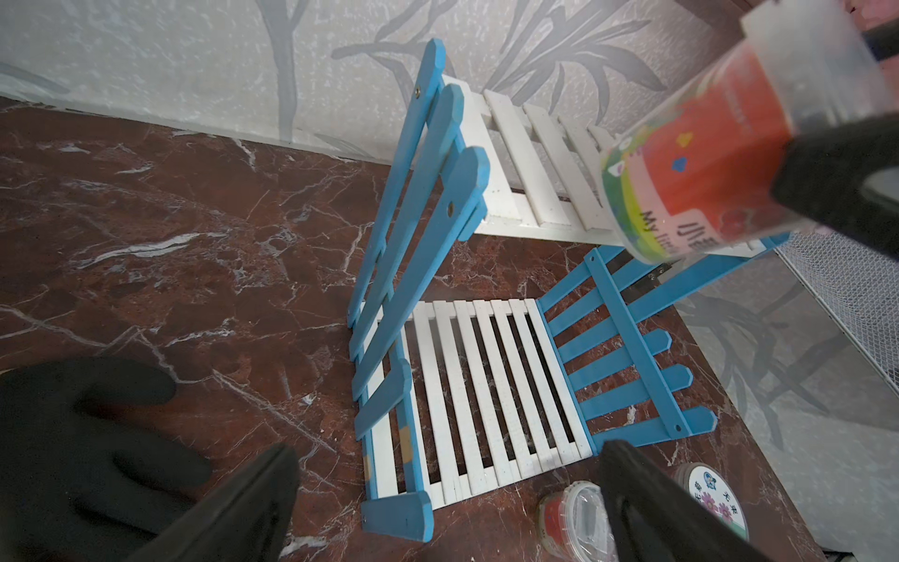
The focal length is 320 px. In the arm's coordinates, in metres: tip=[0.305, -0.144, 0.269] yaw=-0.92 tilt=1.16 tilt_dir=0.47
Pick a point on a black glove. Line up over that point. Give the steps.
Black glove: pixel (89, 471)
Where the gripper would land: (337, 509)
Gap right in the image ~ -0.177 m
Gap up in the image ~ 0.015 m
Image right, in the arm's axes = (cos(yaw), sin(yaw)) = (cos(-0.92), sin(-0.92)) = (0.606, -0.796)
Image up, in the arm's axes = (-sin(yaw), cos(yaw)) = (0.796, 0.606)
Move = gap right * image right + gap up * image up = -0.177 * (0.606, -0.796) + 0.015 * (0.796, 0.606) = (-0.095, 0.150) m
Target = tip + move = (0.305, -0.144) + (-0.095, 0.150) = (0.210, 0.006) m
Length of the move = sqrt((-0.095)**2 + 0.150**2) = 0.178 m
Lined up already (within 0.02 m)? 0.178 >= 0.02, so no
